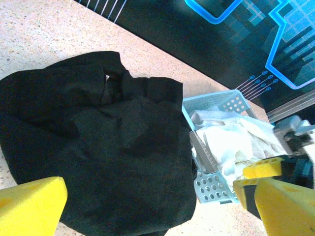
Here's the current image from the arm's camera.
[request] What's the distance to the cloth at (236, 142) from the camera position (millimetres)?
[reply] Roughly 326 mm.
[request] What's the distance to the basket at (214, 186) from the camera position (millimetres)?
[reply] Roughly 341 mm.
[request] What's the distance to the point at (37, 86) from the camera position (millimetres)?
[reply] Roughly 229 mm.
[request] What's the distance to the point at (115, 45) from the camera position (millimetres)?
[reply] Roughly 461 mm.
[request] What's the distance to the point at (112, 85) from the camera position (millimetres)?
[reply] Roughly 316 mm.
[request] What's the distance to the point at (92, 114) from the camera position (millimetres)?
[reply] Roughly 235 mm.
